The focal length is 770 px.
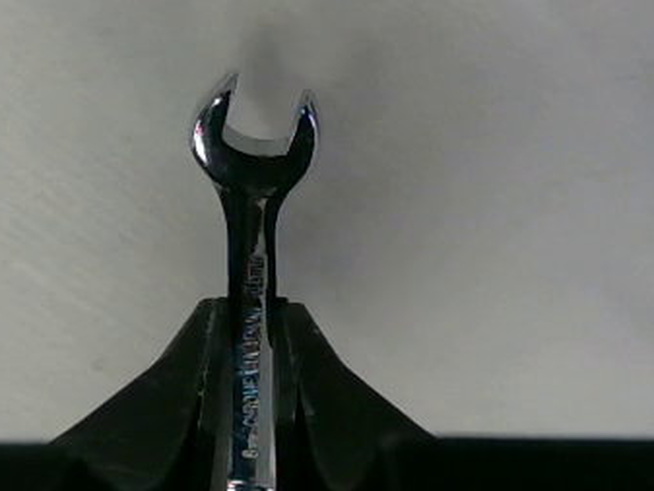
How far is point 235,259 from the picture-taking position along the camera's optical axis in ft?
0.447

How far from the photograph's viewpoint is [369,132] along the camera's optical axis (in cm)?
14.8

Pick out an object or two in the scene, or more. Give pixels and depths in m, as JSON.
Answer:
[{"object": "small wrench", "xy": [255, 165], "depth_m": 0.132}]

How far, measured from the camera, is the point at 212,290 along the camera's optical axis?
170 millimetres

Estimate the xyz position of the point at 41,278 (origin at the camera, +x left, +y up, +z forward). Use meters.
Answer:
(0.063, -0.007, 0.164)

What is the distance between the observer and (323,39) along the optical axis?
13.5 cm

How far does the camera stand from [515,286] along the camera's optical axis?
177 millimetres

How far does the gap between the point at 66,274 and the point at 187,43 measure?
0.201 feet

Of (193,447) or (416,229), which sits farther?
(416,229)

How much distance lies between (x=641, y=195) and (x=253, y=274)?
0.084 meters

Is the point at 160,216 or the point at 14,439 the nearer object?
the point at 160,216

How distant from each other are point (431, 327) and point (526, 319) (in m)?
0.022

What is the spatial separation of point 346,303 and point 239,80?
2.40 inches

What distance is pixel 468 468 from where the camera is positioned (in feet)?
0.113

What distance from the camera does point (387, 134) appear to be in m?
0.149

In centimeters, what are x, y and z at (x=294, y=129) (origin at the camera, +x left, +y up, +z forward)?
(0.6, 2.1, 13.9)

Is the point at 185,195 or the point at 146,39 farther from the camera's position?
the point at 185,195

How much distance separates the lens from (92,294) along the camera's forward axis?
16.7 cm
